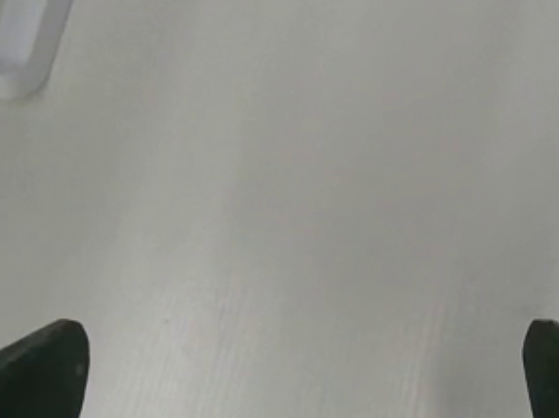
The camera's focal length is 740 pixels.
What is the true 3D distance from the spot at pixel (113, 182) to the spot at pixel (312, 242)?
12.1 cm
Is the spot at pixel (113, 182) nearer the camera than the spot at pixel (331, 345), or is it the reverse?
the spot at pixel (331, 345)
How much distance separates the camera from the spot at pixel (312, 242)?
35.4 cm
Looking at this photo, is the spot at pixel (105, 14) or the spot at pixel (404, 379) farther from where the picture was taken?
the spot at pixel (105, 14)
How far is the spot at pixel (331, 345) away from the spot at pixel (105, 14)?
23.3 cm
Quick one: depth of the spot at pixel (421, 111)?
34.7 cm
